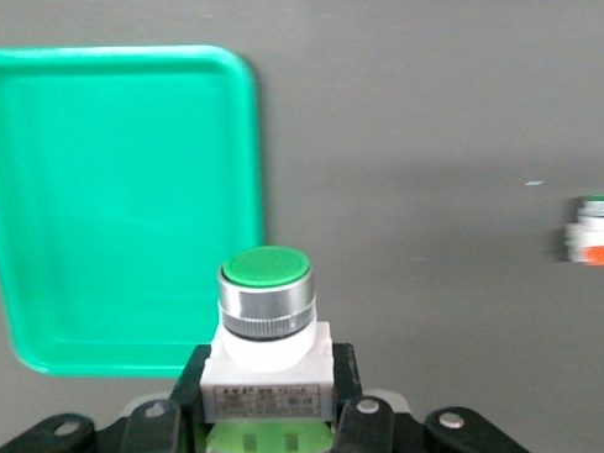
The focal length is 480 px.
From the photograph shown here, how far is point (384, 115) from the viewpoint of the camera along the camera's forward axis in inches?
17.39

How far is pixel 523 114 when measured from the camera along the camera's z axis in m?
0.43

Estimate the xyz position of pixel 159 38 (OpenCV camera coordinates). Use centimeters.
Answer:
(-12.9, -17.1, 42.9)

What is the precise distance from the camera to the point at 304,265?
14.5 cm

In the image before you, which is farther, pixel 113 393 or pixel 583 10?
pixel 113 393

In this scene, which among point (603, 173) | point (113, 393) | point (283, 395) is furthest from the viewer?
point (113, 393)

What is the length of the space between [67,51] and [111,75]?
4.1 centimetres

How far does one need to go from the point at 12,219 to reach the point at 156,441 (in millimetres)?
454

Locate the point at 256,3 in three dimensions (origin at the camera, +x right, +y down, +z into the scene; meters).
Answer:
(-0.040, -0.198, 0.416)

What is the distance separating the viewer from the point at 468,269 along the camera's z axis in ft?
1.60

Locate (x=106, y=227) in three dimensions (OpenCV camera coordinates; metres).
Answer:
(-0.200, 0.001, 0.490)

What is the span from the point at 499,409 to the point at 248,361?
49.4 centimetres

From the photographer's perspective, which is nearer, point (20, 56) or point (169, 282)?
point (20, 56)

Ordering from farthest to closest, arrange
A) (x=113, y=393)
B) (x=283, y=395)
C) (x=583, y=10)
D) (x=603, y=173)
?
1. (x=113, y=393)
2. (x=603, y=173)
3. (x=583, y=10)
4. (x=283, y=395)

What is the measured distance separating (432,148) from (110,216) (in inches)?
12.84

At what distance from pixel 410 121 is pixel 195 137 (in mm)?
203

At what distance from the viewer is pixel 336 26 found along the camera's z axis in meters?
0.42

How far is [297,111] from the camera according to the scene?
0.45 meters

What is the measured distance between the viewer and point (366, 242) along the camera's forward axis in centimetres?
48.3

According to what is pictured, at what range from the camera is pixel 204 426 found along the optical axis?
0.461 feet

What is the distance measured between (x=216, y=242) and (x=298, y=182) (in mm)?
104

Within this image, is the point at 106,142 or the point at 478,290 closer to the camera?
the point at 106,142

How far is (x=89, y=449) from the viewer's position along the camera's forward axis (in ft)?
0.36
